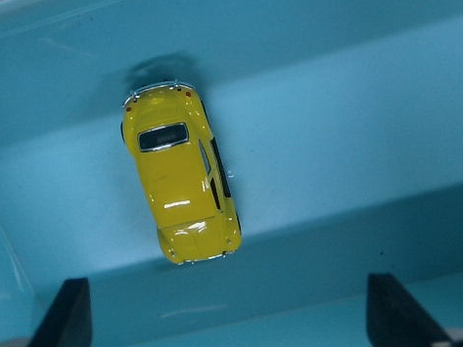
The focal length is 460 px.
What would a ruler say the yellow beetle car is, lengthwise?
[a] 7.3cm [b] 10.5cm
b

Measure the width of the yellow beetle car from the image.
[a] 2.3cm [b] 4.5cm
b

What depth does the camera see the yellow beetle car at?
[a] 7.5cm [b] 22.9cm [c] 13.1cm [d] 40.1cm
b

